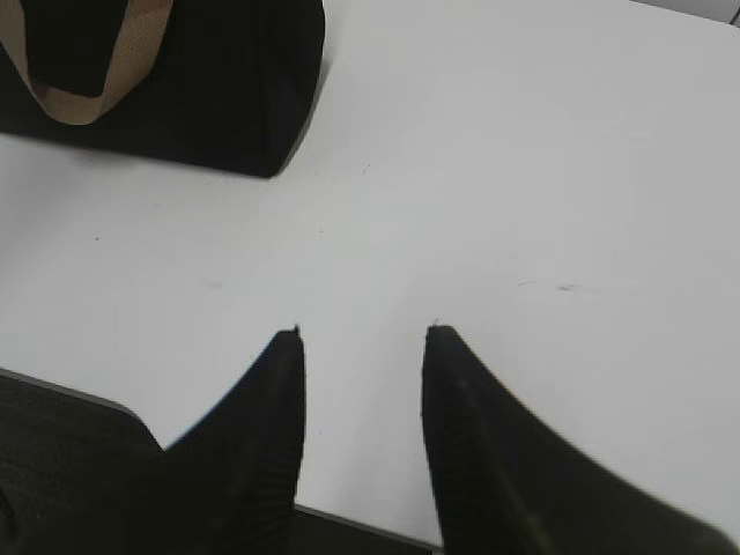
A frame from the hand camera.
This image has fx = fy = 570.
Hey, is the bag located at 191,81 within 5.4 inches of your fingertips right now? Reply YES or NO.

NO.

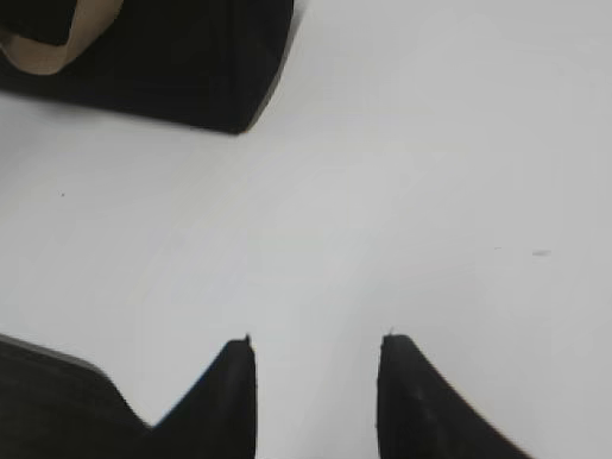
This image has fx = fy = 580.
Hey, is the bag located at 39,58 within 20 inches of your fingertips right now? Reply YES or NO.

YES.

